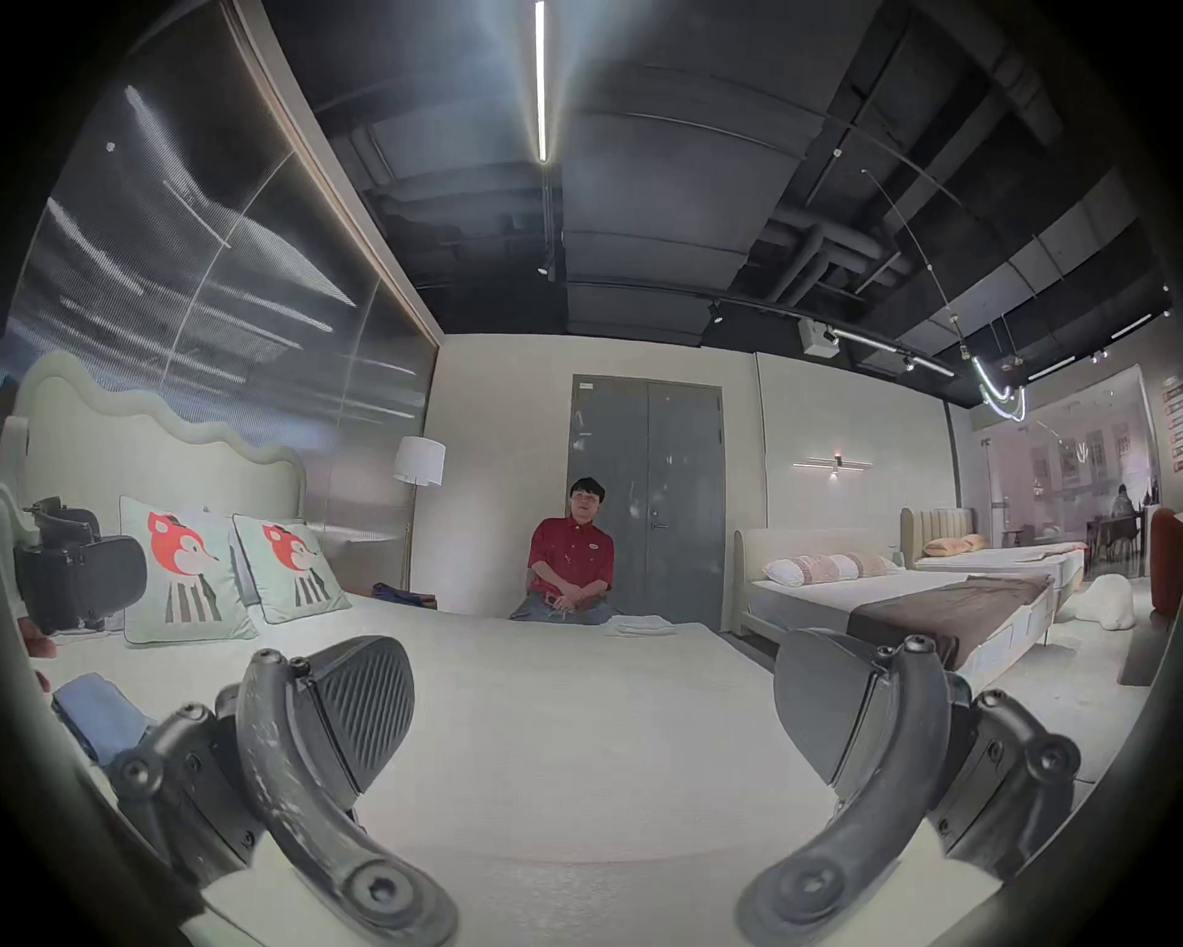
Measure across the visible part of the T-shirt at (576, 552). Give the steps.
Actual size ≈ 48.1 cm
Edge pixels: (531, 538), (613, 564)
Size in the image = √((613 - 531)² + (564 - 538)²) = 86 px
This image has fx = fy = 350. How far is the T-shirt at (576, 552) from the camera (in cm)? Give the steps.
Distance = focal length × actual size / size in the image = 350 × 48.1 / 86 = 195.8 cm
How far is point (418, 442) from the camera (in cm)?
221.5
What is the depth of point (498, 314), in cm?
333.9
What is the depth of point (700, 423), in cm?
317.4
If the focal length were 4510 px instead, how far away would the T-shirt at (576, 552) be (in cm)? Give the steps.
Distance = focal length × actual size / size in the image = 4510 × 48.1 / 86 = 2522.5 cm
